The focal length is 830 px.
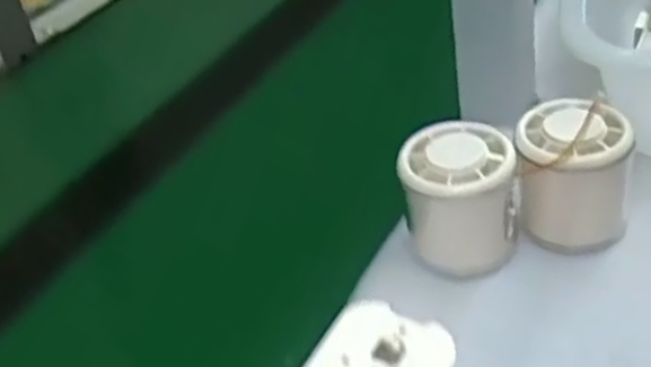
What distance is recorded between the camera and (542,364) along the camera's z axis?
363 mm

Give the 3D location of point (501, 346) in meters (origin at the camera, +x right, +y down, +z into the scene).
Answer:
(0.080, 0.074, 0.375)

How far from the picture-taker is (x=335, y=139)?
2.964ft

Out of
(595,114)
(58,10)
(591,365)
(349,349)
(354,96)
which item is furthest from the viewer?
(354,96)

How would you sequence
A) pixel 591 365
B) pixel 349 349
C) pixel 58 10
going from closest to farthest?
pixel 349 349 < pixel 591 365 < pixel 58 10

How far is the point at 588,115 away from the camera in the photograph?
39.7 centimetres

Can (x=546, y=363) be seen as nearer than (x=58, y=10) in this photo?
Yes

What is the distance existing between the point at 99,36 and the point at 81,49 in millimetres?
30

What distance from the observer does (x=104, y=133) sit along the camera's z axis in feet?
2.594

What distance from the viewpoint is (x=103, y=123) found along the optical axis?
796 mm

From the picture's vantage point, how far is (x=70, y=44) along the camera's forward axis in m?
0.778

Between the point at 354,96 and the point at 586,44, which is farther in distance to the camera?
the point at 354,96

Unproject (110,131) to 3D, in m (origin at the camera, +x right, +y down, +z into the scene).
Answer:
(-0.203, -0.050, 0.799)

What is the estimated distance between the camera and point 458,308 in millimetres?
398

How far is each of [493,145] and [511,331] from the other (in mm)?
90

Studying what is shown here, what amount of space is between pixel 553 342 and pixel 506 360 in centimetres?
2.5

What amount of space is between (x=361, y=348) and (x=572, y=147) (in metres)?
0.242

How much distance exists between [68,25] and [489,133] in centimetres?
49.7

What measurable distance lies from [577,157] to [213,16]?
73.5 cm

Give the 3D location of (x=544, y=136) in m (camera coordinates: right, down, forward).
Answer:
(0.107, -0.023, 0.395)

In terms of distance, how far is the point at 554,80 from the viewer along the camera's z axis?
520mm

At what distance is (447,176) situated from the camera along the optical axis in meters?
0.386

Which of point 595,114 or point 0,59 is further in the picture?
point 0,59
